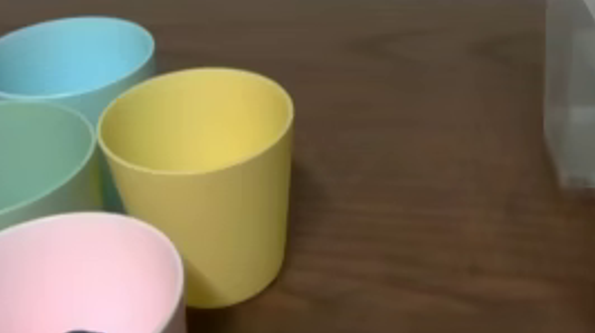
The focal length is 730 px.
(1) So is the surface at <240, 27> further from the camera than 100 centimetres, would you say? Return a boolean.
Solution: false
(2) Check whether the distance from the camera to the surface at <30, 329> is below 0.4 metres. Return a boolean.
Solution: true
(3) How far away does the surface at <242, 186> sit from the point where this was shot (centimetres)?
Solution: approximately 29.3 centimetres
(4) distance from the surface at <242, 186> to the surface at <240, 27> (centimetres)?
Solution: approximately 29.0 centimetres
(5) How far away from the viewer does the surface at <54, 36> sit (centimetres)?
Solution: approximately 38.3 centimetres
